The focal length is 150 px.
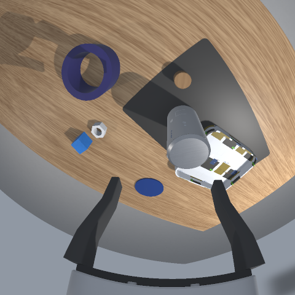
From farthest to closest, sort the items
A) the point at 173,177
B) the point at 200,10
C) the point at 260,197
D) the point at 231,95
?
the point at 260,197 → the point at 173,177 → the point at 231,95 → the point at 200,10

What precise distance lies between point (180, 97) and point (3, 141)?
2.461 m

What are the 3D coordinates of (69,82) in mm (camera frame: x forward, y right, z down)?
(234, -149, -120)

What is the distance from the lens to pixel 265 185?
0.409 m

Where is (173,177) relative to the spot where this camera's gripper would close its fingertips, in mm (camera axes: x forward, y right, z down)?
(275, 56, 49)

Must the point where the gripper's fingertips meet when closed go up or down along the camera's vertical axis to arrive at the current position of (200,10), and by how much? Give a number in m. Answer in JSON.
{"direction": "up", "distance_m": 0.282}

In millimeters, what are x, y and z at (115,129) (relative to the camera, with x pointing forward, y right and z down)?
(341, -76, -42)

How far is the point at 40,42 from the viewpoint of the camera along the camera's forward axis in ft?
0.722

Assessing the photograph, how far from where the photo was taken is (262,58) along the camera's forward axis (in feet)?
0.640

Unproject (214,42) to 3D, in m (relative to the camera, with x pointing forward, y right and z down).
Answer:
(0.203, 0.116, -0.194)

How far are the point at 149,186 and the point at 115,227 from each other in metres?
2.333

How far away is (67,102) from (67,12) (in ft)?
0.695

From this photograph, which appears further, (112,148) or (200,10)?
(112,148)

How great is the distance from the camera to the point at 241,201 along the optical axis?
1.548 feet

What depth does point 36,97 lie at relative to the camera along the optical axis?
1.004 ft

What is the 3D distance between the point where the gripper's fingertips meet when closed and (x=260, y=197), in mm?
562

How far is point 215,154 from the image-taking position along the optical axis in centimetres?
34.7

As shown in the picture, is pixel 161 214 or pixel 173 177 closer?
pixel 173 177

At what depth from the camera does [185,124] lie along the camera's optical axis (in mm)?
217

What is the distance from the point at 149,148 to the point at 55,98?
0.269m

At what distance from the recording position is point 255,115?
0.272 m

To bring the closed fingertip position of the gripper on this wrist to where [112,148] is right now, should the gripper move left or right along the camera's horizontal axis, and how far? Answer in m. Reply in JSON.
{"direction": "left", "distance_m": 0.110}

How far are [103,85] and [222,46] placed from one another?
22.8cm

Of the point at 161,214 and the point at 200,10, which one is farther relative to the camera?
the point at 161,214

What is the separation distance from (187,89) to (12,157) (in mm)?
2533

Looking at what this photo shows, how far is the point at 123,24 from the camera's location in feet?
0.668

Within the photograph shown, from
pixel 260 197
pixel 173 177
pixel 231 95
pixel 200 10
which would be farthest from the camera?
pixel 260 197
